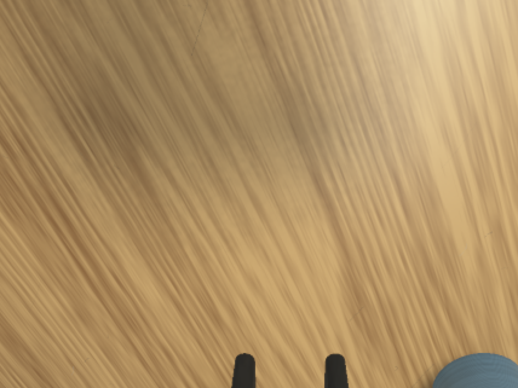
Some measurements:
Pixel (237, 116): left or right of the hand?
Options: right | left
left
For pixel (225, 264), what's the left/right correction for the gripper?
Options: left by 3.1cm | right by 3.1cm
left by 3.1cm
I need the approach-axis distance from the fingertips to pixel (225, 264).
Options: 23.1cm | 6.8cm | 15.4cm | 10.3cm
15.4cm
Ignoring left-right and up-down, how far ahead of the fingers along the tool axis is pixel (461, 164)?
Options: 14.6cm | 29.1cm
14.6cm
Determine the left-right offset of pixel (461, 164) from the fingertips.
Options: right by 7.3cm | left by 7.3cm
right by 7.3cm
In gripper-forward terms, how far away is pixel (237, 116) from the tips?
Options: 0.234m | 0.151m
0.151m
